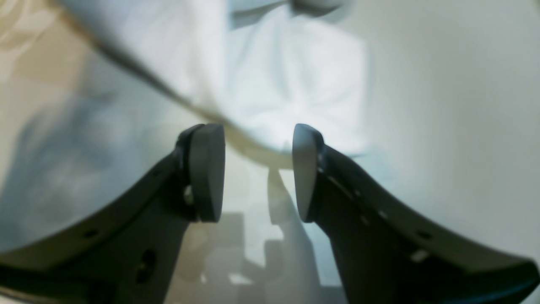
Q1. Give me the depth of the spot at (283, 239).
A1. 160 millimetres

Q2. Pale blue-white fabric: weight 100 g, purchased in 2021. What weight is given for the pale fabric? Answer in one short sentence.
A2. The pale fabric's weight is given as 100 g.

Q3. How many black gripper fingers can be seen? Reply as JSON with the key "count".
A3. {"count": 2}

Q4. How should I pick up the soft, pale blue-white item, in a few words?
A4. Pinch a fold and lift gently.

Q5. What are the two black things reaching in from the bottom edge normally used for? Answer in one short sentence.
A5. They are gripper fingers used for grasping and holding things.

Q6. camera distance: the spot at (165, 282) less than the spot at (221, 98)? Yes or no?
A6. yes

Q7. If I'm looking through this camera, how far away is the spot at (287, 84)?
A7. 185 millimetres

